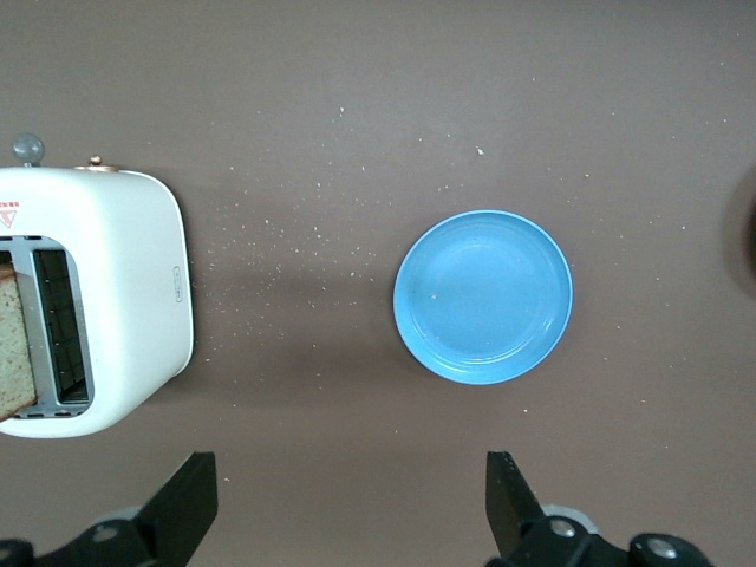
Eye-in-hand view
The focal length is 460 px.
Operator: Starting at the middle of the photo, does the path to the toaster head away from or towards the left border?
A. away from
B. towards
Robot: B. towards
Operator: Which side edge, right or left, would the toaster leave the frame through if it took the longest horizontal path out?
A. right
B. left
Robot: A. right
